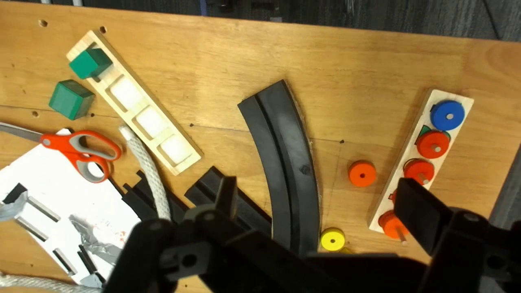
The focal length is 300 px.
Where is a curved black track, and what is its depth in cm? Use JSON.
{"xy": [285, 162], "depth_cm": 39.3}
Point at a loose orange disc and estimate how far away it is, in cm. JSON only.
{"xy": [362, 173], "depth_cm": 42.3}
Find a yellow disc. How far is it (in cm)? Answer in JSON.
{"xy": [332, 239], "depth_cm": 46.0}
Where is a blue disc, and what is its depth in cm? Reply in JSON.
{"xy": [447, 115], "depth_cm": 36.3}
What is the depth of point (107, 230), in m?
0.50
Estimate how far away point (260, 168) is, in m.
0.44
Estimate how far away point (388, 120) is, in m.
0.40
